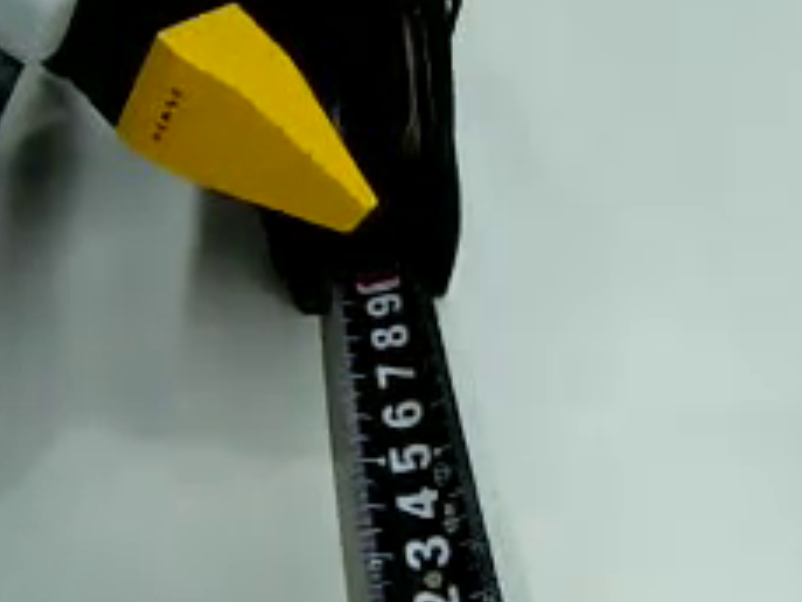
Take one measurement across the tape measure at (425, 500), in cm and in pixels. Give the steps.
True size ≈ 2.3 cm
Edge pixels: (348, 519), (474, 489)
Size in the image = √((474 − 348)² + (519 − 489)²) = 130 px
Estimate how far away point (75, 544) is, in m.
0.14
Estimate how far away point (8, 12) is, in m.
0.11
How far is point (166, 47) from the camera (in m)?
0.12
